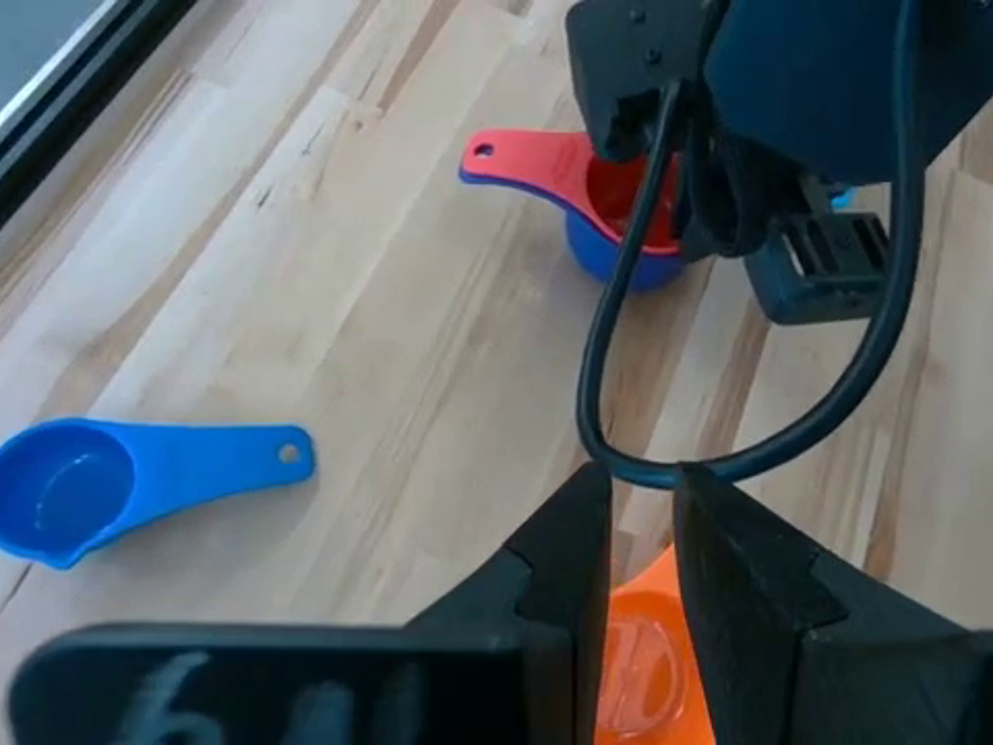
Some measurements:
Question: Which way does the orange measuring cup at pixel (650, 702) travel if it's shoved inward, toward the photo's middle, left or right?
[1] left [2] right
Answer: 1

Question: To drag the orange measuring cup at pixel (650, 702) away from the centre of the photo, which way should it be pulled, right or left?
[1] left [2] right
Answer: 2

